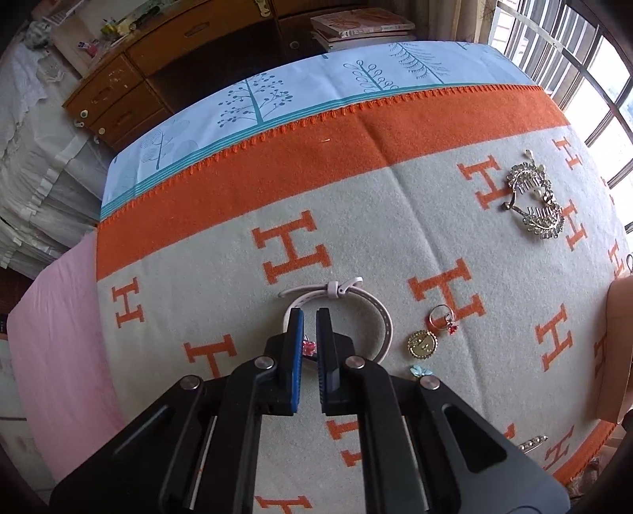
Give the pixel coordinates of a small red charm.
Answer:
(309,348)

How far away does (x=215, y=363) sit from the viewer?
15.8cm

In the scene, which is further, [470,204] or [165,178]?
[165,178]

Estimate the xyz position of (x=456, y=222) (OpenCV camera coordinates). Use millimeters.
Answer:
(108, -19, 157)

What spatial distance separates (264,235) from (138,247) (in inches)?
5.49

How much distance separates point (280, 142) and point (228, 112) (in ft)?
0.30

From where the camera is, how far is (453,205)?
0.16 m

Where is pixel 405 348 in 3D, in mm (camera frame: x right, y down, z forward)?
(62, 66, 141)

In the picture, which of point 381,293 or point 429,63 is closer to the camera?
point 381,293

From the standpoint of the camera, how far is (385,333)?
0.15 meters

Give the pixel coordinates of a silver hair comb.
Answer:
(534, 200)

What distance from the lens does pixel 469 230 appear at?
0.504 ft

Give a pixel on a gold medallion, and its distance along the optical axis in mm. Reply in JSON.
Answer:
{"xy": [422, 345], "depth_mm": 137}

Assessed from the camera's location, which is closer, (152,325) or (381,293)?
(381,293)

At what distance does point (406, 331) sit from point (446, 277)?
0.153ft

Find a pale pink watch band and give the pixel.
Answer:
(380, 312)

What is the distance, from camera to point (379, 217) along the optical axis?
0.17 meters

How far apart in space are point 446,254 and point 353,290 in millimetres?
72

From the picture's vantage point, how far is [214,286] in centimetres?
17.4

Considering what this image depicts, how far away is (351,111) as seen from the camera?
0.20 meters

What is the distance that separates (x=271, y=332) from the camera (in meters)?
0.16
